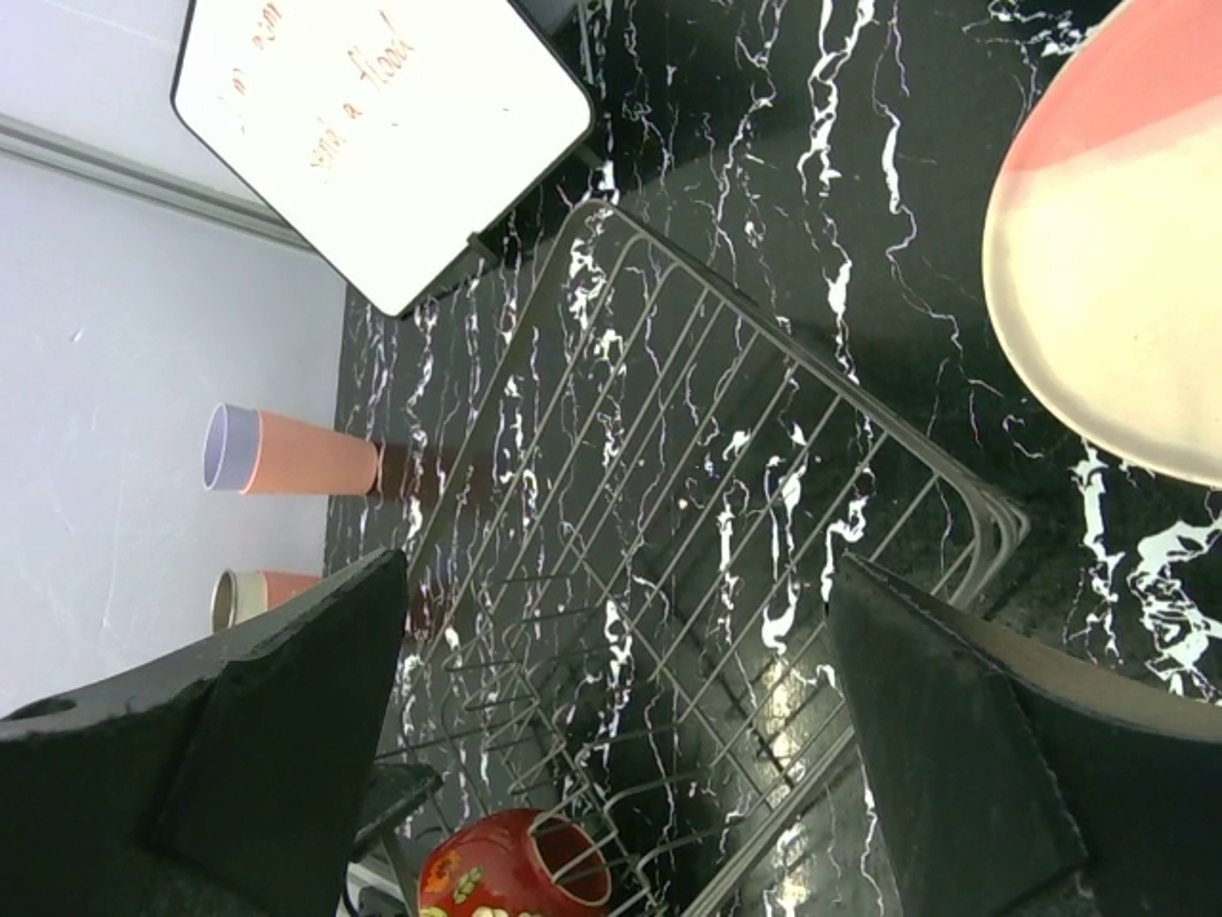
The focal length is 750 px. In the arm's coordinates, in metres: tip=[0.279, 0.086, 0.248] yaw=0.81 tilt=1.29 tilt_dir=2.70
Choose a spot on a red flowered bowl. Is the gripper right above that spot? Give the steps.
Red flowered bowl: pixel (524, 860)
Going straight down, the gripper lands at: (1054, 617)
Gap right in the image ~ -0.253 m
Gap up in the image ~ -0.114 m
Image right, in the arm's axes = (cos(yaw), sin(yaw)) = (cos(0.81), sin(0.81)) = (0.689, 0.724)
Image up, in the arm's axes = (-sin(yaw), cos(yaw)) = (-0.724, 0.689)
Move = gap right * image right + gap up * image up = -0.253 * (0.689, 0.724) + (-0.114) * (-0.724, 0.689) = (-0.092, -0.262) m
New position = tip + move = (0.279, 0.086) + (-0.092, -0.262) = (0.187, -0.176) m
Distance to move = sqrt((-0.092)**2 + (-0.262)**2) = 0.278 m
Lined up (within 0.02 m)? 0.278 >= 0.02, so no
